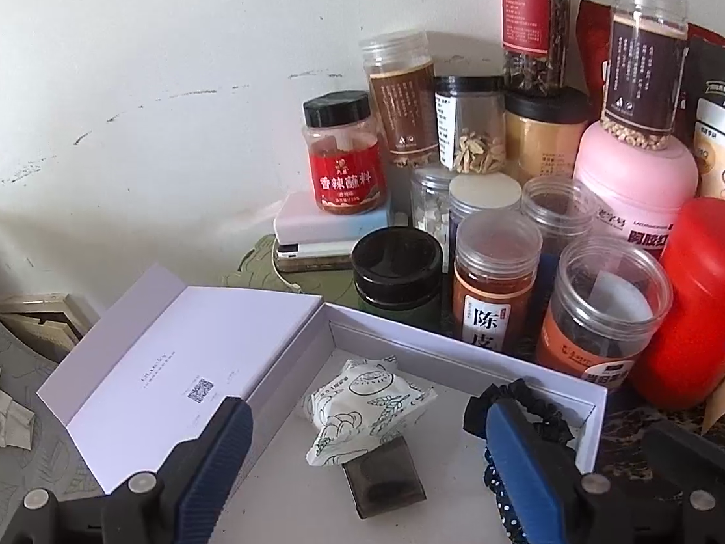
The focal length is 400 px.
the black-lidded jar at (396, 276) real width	7.4cm
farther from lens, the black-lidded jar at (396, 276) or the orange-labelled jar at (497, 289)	the black-lidded jar
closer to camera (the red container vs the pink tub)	the red container
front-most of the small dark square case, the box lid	the small dark square case
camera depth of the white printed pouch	26.0cm
